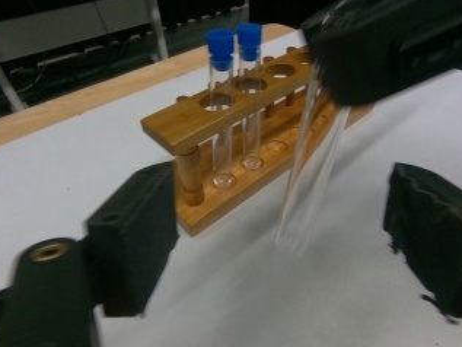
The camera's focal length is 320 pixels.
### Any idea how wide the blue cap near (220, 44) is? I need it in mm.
15 mm

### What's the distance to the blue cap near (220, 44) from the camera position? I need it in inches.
Approximately 7.0 in.

